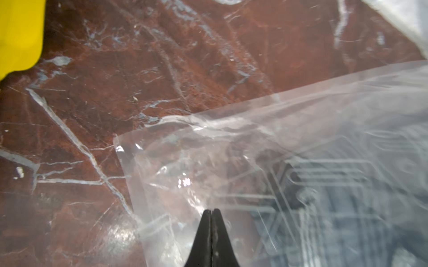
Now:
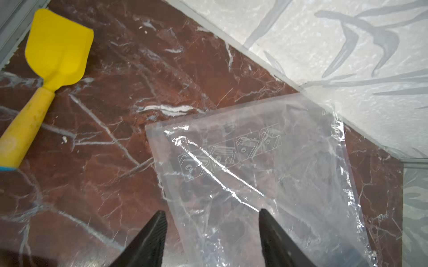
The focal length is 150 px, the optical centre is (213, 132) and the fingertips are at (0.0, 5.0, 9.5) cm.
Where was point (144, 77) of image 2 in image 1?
[164, 56]
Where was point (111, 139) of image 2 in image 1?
[97, 177]
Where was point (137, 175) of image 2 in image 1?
[138, 244]
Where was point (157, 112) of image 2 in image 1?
[183, 128]
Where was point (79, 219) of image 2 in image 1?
out of view
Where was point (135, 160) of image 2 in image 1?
[136, 216]
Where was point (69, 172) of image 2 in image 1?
[28, 229]
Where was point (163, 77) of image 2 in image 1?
[199, 57]
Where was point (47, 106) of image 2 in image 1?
out of view
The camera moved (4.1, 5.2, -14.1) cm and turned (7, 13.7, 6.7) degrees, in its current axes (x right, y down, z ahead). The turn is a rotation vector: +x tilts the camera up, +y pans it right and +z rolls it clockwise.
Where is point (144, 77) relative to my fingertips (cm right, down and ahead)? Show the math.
Same point in image 1: (164, 56)
Lens distortion: small
Corrected for the turn = (164, 56) rotated by (-7, -13.7, -6.7) degrees = (116, 79)
Parallax in x = 116 - 144 = -28 px
Pixels from centre = 116 - 213 = -97 px
Depth = (focal length * move right - pixels from centre * move ahead) / parallax = (150 * 4.1 - (-97) * (-14.1)) / (-28) = (615 - 1367.7) / (-28) = -752.7 / (-28) = 26.9 cm
Right of the camera ~ -12.4 cm
Down from the camera ~ -9.3 cm
From the fingertips = (right, down, depth) - fingertips = (-12.4, -9.3, 26.9) - (0.0, 5.0, 9.5) = (-12.4, -14.3, 17.4) cm
Would the fingertips close on that exact spot? no
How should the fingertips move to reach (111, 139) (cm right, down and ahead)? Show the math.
Same point in image 1: (97, 177)
Lens distortion: small
Corrected for the turn = (97, 177) rotated by (-7, -13.7, -6.7) degrees = (24, 234)
Parallax in y = 234 - 139 = 95 px
Pixels from centre = 234 - 132 = 102 px
Depth = (focal length * move down - pixels from centre * move ahead) / parallax = (150 * 5.2 - 102 * (-14.1)) / 95 = (780 - (-1438.2)) / 95 = 2218.2 / 95 = 23.3 cm
Right of the camera = (x - centre x) * depth / focal length = (111 - 213) * 23.3 / 150 = -15.8 cm
Down from the camera = (y - centre y) * depth / focal length = (139 - 132) * 23.3 / 150 = 1.1 cm
From the fingertips = (right, down, depth) - fingertips = (-15.8, 1.1, 23.3) - (0.0, 5.0, 9.5) = (-15.8, -3.9, 13.8) cm
Would the fingertips close on that exact spot? no
